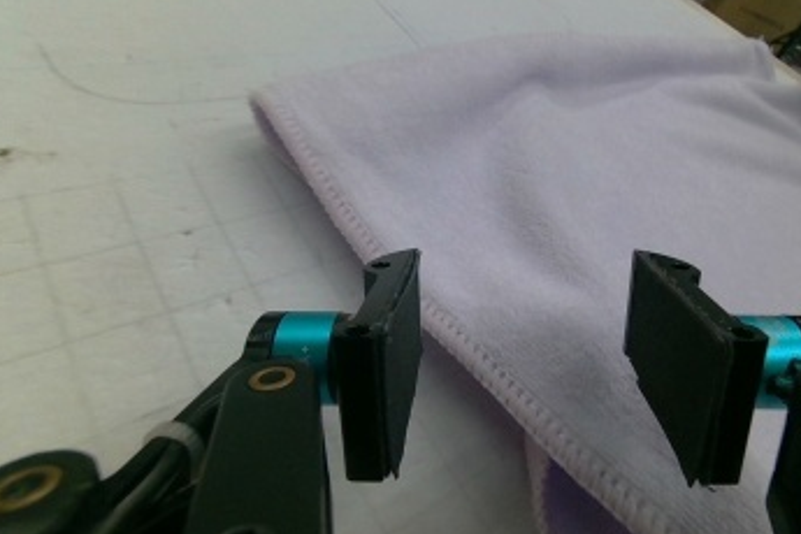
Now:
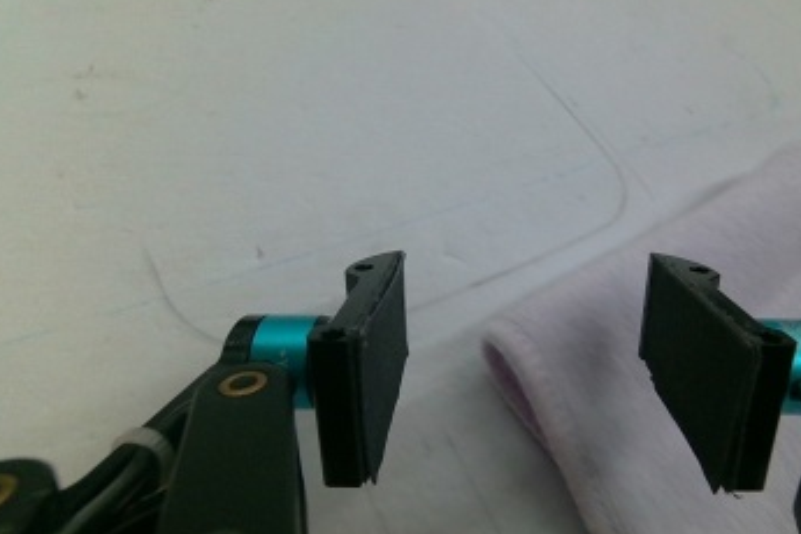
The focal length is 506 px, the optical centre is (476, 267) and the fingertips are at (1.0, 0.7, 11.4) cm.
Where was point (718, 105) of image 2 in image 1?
[520, 29]
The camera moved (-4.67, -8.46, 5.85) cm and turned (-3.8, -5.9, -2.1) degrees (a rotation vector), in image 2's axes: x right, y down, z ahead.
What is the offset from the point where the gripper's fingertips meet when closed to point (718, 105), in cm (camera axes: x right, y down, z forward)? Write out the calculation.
In image 1: (520, 29)
Lens distortion: small
Without the rotation = (520, 29) rotated by (3.8, 5.9, 2.1) degrees = (585, -15)
Disparity in x = 585 − 718 = -133 px
Pixels from centre = 585 − 476 = 109 px
Depth = (focal length × move right − pixels from centre × move ahead) / disparity = (506 × (-4.67) − 109 × 5.85) / (-133) = (-2363.02 − 637.65) / (-133) = -3000.67 / (-133) = 22.6 cm
Right of the camera = (x − centre x) × depth / focal length = (718 − 476) × 22.6 / 506 = 10.8 cm
Down from the camera = (y − centre y) × depth / focal length = (105 − 267) × 22.6 / 506 = -7.2 cm
From the fingertips = (right, down, depth) − fingertips = (10.8, -7.2, 22.6) − (1.0, 0.7, 11.4) = (9.8, -7.9, 11.2) cm
If I closed now, would that point be between the fingertips? no
